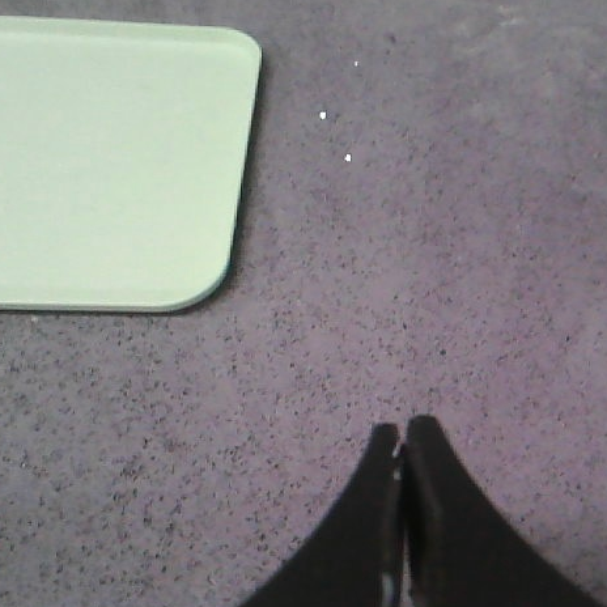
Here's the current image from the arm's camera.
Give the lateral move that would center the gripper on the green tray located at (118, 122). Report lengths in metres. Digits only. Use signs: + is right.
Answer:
-0.198
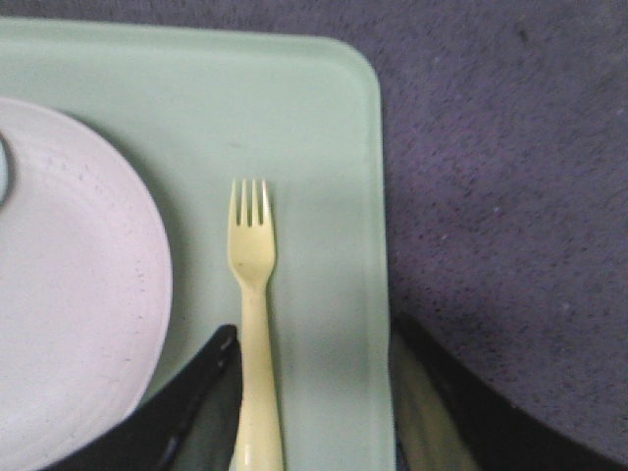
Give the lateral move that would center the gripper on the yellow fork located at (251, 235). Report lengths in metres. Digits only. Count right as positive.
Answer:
-0.036
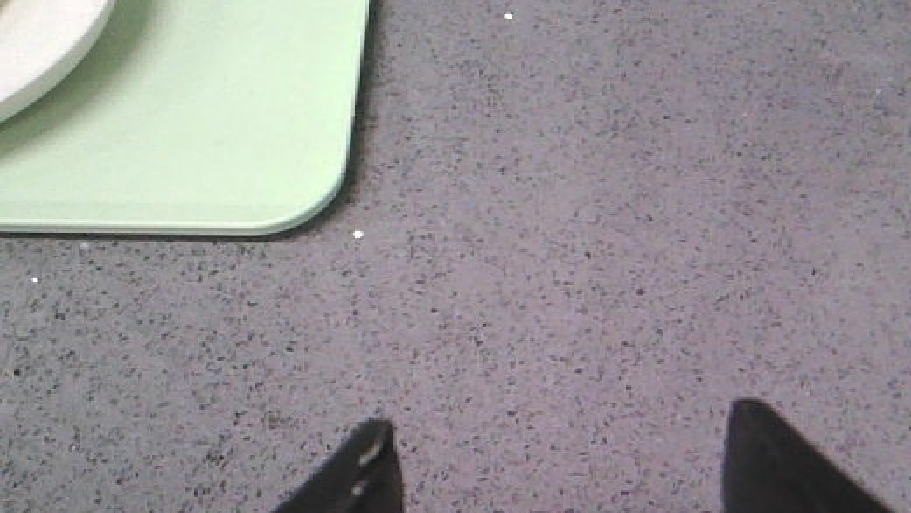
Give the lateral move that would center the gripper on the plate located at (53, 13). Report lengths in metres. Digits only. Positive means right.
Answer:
-0.242
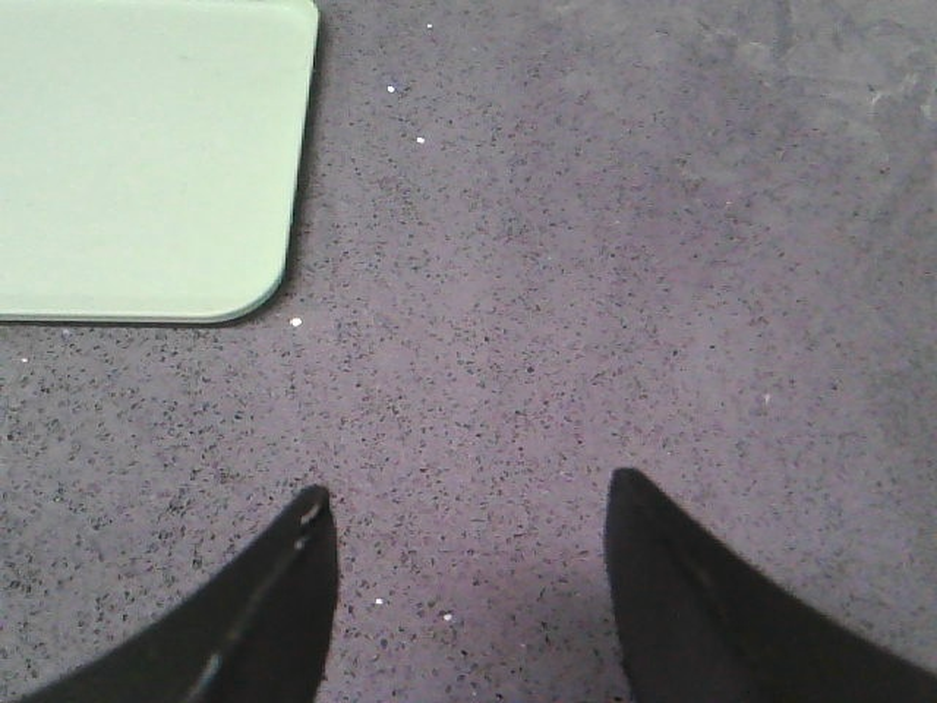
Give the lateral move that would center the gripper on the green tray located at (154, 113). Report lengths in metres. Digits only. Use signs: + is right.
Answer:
-0.187
